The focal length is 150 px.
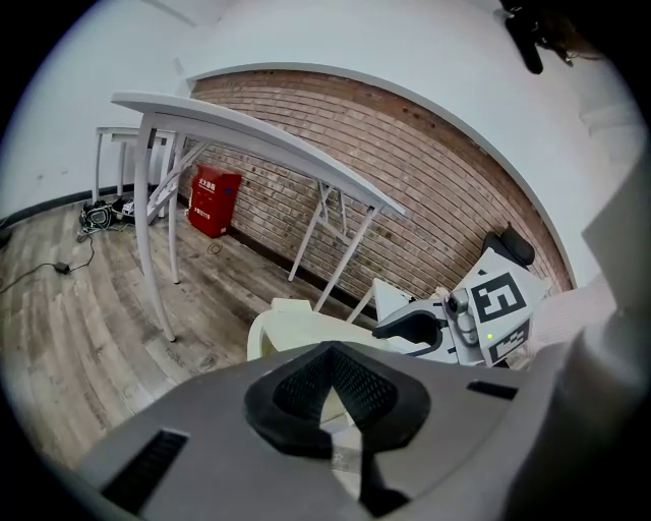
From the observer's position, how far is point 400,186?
817mm

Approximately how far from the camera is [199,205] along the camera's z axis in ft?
3.31

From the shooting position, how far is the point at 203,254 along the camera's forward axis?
0.91 metres

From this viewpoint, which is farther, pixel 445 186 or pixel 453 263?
pixel 453 263

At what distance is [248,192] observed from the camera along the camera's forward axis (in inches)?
42.48

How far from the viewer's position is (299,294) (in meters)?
1.04

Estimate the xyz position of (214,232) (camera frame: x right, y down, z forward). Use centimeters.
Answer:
(-92.2, -24.4, 108.5)

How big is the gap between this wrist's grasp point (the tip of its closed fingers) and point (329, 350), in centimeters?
1.5

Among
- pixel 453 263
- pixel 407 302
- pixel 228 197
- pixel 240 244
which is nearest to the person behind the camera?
pixel 407 302

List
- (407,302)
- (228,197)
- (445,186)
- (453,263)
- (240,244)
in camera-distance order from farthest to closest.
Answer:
1. (240,244)
2. (228,197)
3. (453,263)
4. (445,186)
5. (407,302)

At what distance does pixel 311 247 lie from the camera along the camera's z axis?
1103mm

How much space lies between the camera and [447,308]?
0.17m

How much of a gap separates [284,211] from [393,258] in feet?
2.73

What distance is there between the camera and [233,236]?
48.99 inches

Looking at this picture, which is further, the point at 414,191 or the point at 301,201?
the point at 301,201

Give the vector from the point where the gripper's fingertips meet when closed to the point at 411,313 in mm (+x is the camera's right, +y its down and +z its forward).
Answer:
(116, 22, 90)

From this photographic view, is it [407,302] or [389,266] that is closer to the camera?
[407,302]

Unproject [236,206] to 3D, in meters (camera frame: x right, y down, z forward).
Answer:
(-0.760, -0.477, 1.149)

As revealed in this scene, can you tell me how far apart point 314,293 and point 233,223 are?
94.1 cm

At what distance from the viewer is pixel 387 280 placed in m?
1.03

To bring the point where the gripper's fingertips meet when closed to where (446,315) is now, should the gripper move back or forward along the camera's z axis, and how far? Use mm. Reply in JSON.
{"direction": "forward", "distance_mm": 53}

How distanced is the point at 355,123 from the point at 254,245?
1162mm

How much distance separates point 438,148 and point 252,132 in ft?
3.40

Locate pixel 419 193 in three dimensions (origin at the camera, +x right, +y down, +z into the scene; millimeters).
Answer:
(567, -415, 799)

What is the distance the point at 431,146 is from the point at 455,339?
3.525 ft

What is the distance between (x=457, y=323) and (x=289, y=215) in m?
1.09

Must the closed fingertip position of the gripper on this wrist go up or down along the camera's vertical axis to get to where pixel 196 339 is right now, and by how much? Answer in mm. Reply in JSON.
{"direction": "down", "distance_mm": 273}
